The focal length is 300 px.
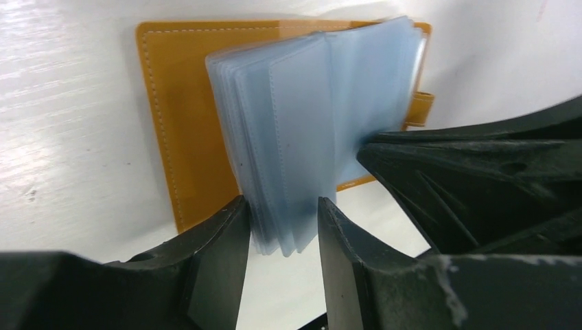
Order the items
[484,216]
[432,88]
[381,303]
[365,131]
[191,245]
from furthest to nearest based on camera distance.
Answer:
1. [432,88]
2. [365,131]
3. [484,216]
4. [191,245]
5. [381,303]

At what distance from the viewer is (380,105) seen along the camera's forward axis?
17.7 cm

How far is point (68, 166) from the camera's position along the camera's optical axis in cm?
12.1

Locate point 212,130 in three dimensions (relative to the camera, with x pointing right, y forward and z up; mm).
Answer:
(-40, 143, 18)

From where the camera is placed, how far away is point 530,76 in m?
0.265

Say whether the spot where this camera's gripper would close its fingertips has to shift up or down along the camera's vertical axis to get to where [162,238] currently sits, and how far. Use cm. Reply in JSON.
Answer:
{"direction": "down", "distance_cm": 2.0}

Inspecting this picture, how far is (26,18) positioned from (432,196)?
0.608 ft

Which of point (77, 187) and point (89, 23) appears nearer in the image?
point (89, 23)

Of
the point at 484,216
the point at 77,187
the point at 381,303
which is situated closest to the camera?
the point at 381,303

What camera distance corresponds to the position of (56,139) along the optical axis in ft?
0.377

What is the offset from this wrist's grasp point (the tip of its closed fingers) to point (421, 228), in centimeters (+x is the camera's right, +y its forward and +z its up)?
(7.7, 1.9, -1.7)

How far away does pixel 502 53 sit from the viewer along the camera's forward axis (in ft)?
0.755

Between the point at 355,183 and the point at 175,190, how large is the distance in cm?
11.8

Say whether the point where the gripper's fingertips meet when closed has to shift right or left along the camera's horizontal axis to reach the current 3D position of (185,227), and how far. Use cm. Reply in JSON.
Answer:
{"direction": "left", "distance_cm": 5.4}

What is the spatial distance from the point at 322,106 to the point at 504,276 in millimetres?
113

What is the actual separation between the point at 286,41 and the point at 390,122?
9.1 centimetres

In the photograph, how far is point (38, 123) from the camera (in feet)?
0.361

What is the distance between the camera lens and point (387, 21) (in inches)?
6.14

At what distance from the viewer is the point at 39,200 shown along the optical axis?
0.121 m

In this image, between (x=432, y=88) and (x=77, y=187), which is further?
(x=432, y=88)

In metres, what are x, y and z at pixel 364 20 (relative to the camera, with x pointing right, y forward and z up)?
(0.037, 0.158, 0.079)

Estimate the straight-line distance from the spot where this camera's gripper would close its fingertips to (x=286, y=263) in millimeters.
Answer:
81

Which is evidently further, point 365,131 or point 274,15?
point 365,131

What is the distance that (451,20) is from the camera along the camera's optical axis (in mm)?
189

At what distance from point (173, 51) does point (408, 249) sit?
0.267m

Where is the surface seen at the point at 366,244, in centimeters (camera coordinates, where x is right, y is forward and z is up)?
(2.0, 8.5, -2.2)

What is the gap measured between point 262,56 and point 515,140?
4.86 inches
